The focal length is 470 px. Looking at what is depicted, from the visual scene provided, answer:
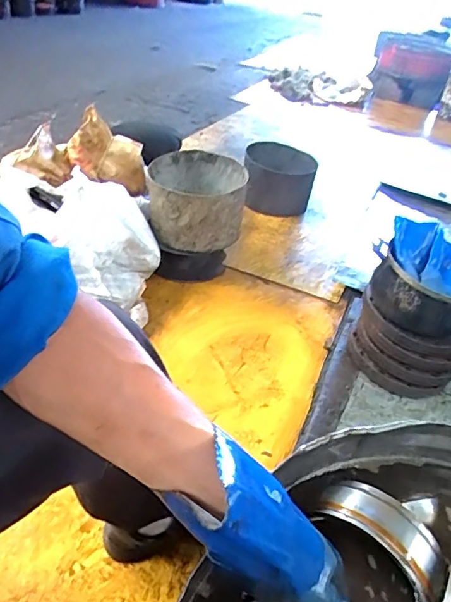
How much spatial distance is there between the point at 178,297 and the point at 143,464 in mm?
1018

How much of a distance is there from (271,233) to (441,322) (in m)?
0.820

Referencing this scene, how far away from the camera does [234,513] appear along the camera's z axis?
1.008ft

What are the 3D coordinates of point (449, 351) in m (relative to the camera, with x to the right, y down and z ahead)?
(0.492, 0.112, 1.028)

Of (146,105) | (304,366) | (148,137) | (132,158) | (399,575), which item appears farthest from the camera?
(146,105)

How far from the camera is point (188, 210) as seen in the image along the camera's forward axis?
124.7cm

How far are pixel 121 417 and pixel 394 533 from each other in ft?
0.971

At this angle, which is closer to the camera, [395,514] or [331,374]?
[395,514]

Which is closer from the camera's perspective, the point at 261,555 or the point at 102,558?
the point at 261,555

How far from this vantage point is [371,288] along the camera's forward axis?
1107mm

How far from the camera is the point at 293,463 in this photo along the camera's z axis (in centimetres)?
51.9

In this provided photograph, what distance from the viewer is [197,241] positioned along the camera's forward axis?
4.327ft

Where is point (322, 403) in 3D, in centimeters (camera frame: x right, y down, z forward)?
(22.2, 23.3, 107.0)

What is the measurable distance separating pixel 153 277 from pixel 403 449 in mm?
977

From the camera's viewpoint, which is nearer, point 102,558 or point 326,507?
point 326,507

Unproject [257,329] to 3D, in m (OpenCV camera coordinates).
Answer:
(0.087, 0.078, 1.272)

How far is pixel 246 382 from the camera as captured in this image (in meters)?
1.129

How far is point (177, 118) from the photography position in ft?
7.812

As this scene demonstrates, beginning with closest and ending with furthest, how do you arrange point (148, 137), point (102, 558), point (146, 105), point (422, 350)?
point (102, 558) → point (422, 350) → point (148, 137) → point (146, 105)

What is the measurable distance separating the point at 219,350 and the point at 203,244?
1.042ft

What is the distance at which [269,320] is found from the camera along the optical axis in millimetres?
1308

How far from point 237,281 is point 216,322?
214mm

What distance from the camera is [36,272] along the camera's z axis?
341mm
